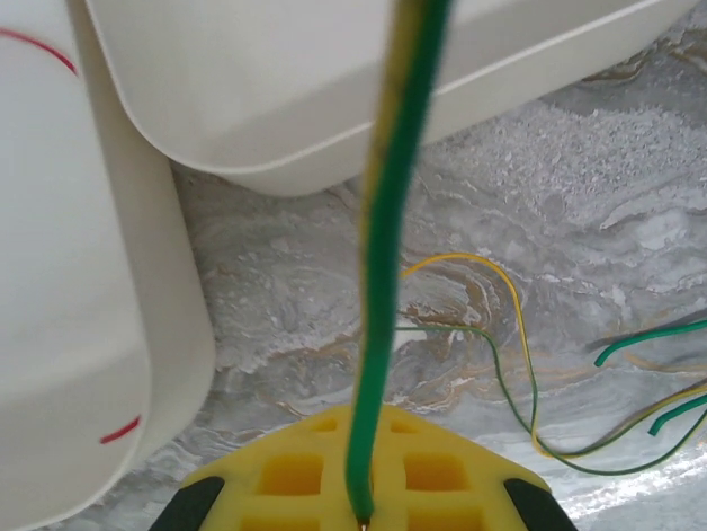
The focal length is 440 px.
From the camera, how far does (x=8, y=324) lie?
24.6 centimetres

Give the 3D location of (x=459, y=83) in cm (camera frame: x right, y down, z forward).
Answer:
(3.5, -6.0, 14.6)

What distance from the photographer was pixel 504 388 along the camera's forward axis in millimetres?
210

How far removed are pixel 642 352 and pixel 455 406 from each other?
9.0 cm

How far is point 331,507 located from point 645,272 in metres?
0.206

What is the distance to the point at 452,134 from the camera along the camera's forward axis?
22.3 cm

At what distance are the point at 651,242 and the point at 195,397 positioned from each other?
0.738ft

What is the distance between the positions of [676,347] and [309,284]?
177 millimetres

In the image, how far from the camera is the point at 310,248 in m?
0.229

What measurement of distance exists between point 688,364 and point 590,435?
0.181 feet

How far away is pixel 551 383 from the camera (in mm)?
208

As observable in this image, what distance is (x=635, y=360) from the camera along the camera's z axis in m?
0.203

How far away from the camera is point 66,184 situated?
24.6cm

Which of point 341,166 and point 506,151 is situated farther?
point 506,151

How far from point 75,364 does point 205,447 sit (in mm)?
86

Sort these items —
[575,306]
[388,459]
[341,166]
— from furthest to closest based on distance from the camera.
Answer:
1. [575,306]
2. [341,166]
3. [388,459]

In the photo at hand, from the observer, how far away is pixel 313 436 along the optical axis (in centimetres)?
7.7

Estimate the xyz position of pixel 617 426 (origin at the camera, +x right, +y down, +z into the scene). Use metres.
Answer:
(0.123, 0.075, 0.202)

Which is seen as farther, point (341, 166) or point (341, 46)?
point (341, 46)

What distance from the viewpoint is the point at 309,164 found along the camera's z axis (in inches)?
6.45

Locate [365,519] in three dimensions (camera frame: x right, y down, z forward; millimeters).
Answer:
(2, 35, 61)

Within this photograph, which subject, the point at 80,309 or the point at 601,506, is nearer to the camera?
the point at 601,506

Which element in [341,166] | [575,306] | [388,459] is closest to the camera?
[388,459]
